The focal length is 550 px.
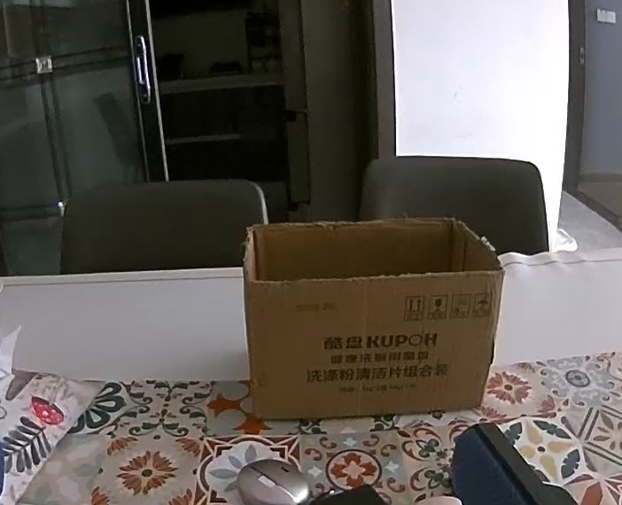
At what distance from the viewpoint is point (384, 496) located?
1.378ft

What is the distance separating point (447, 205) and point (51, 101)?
1.31 m

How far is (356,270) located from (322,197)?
1.32m

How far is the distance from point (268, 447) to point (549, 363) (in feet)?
1.11

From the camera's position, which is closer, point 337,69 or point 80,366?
point 80,366

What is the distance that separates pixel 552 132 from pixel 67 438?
1.66m

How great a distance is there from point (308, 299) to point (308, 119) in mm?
1429

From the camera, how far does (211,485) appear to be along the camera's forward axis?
432mm

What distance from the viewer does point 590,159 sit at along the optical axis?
3.44m

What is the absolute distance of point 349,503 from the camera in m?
0.38

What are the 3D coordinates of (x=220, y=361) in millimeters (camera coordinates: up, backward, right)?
(-125, -608, -103)

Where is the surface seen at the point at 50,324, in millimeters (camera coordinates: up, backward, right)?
(-99, -681, -355)

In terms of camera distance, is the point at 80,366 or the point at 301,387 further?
the point at 80,366

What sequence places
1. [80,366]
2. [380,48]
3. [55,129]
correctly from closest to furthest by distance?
1. [80,366]
2. [380,48]
3. [55,129]

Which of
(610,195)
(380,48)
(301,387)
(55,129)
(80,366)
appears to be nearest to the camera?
(301,387)

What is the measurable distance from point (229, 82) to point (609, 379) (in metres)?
3.10

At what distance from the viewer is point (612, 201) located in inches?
123.85

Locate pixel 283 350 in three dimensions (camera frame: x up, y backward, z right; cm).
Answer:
(-8.5, -46.9, -2.3)

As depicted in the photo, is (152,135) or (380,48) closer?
(380,48)

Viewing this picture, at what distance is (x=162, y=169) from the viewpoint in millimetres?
1698

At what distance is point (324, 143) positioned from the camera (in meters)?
1.82

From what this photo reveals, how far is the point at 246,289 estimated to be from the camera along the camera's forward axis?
1.472 ft

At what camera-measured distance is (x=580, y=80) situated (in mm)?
3379
